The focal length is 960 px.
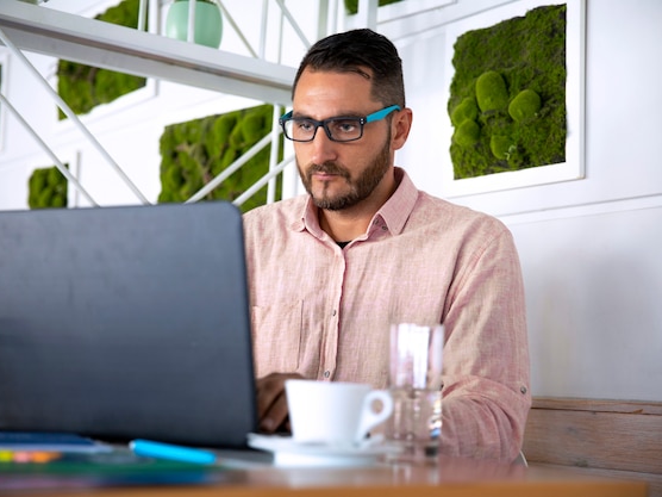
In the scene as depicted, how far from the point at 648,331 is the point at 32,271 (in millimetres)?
1103

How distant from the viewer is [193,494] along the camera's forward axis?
504 mm

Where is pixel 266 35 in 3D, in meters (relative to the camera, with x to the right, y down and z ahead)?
(-0.16, -0.53, 2.41)

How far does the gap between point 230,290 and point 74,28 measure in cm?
125

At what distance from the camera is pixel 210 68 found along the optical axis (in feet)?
6.82

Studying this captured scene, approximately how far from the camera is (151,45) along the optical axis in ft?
6.44

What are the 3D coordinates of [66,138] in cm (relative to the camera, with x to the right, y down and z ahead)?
(-99, -41, 357)

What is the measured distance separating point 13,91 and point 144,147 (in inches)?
47.1

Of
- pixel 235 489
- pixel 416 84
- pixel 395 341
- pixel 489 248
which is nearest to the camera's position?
pixel 235 489

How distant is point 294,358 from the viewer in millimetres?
1626

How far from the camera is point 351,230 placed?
5.78 ft

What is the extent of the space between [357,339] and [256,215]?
0.37 meters

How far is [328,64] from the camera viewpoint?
172 cm

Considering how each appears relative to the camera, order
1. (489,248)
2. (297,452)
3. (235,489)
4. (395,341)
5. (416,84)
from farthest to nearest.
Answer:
1. (416,84)
2. (489,248)
3. (395,341)
4. (297,452)
5. (235,489)

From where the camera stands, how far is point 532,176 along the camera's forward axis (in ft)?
5.96

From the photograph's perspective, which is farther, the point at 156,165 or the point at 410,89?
the point at 156,165

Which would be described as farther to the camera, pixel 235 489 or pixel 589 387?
pixel 589 387

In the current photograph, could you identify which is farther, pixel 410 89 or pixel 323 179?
pixel 410 89

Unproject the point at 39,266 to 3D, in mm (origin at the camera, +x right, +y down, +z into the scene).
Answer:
(-267, 16, 878)

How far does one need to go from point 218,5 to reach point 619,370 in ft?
4.27

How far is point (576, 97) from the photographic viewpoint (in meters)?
1.75

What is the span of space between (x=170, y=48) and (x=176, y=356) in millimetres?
1297

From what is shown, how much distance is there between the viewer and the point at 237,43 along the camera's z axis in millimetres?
2677
